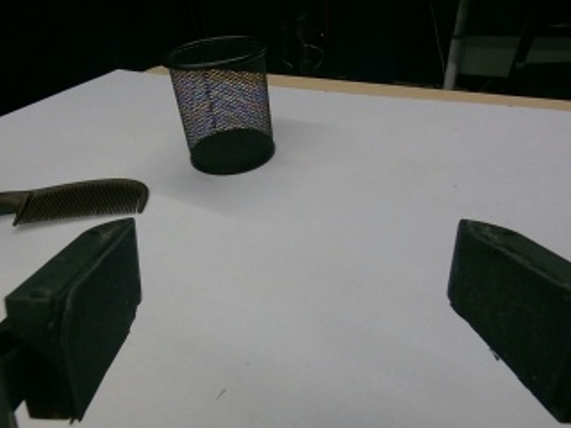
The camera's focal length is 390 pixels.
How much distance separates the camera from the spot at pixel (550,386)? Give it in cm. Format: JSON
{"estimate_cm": 6.9}
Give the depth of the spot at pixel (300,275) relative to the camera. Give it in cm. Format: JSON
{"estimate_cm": 24.4}
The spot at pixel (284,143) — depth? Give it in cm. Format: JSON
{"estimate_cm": 38.6}
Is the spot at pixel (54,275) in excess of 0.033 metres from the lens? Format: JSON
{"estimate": true}
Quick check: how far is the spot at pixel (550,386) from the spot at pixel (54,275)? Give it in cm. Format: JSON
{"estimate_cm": 8.8}
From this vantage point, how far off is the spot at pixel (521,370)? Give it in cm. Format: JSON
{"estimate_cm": 7.6}
